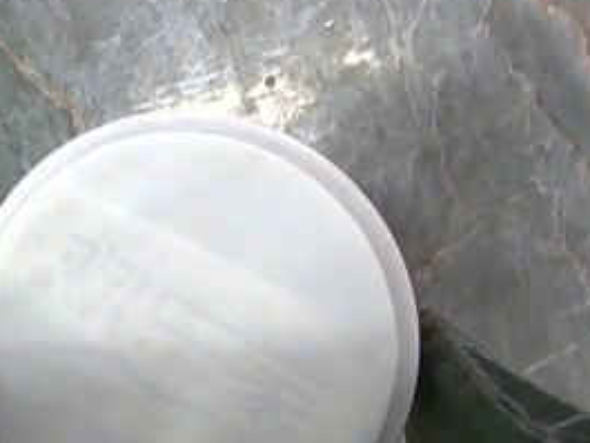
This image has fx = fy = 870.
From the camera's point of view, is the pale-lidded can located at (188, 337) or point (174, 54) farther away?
point (174, 54)

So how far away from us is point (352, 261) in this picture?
0.121 m

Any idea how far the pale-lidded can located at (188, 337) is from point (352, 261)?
0.025 m

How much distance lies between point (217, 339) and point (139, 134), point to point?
0.031 m

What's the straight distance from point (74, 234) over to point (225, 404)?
0.032 m

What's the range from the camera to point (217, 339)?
0.121 m

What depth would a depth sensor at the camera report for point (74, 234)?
0.121 m

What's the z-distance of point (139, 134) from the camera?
0.121 m

